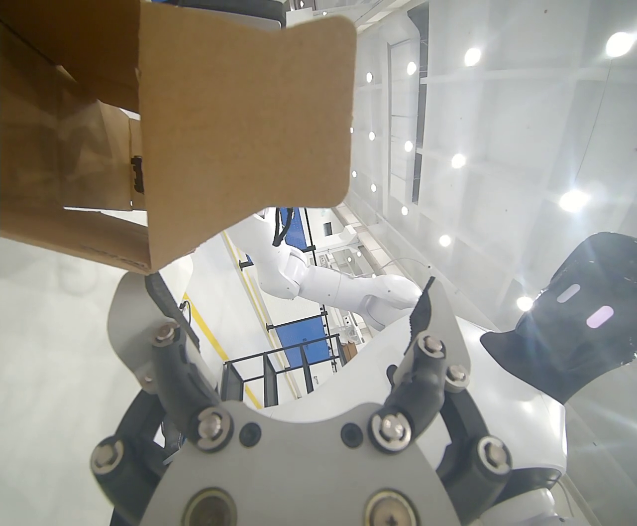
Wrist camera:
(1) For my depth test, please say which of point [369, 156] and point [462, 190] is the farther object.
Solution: Point [369, 156].
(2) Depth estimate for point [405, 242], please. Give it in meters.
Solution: Around 5.39 m.
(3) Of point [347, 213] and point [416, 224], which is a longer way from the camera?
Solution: Point [347, 213].
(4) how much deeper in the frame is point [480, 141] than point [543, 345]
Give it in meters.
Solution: Around 2.89 m.
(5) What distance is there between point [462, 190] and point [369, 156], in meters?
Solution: Around 2.75 m.
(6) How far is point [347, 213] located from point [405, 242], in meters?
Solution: Around 1.84 m.
